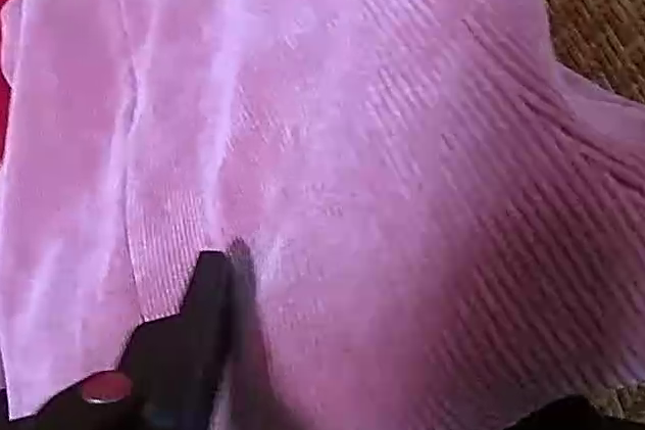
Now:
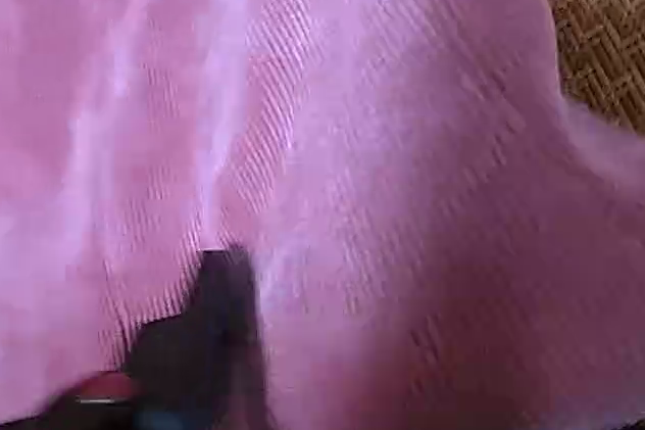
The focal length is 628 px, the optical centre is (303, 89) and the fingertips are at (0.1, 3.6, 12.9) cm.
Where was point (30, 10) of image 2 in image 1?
[58, 45]
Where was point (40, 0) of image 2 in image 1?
[66, 34]
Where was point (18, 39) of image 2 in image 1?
[50, 75]
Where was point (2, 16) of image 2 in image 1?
[33, 55]
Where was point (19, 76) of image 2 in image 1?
[54, 110]
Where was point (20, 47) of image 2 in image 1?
[53, 82]
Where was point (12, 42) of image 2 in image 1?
[45, 78]
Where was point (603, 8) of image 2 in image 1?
out of view
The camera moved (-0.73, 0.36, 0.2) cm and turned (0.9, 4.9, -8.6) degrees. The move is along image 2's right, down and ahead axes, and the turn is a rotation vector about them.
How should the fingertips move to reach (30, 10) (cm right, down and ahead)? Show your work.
Match in image 1: (58, 45)
Lens distortion: too large to triangulate
Depth ≈ 23.0 cm
Right of the camera ≈ -10.8 cm
Down from the camera ≈ -3.1 cm
From the fingertips = (right, down, depth) - fingertips = (-10.8, -3.1, 23.0) - (0.1, 3.6, 12.9) = (-10.9, -6.7, 10.1) cm
Is that point where the fingertips would close? no
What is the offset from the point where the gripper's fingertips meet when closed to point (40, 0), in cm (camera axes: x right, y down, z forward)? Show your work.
Match in image 1: (66, 34)
Lens distortion: too large to triangulate
Depth ≈ 23.1 cm
Right of the camera ≈ -10.4 cm
Down from the camera ≈ -3.5 cm
From the fingertips = (right, down, depth) - fingertips = (-10.4, -3.5, 23.1) - (0.1, 3.6, 12.9) = (-10.5, -7.1, 10.2) cm
Is that point where the fingertips would close? no
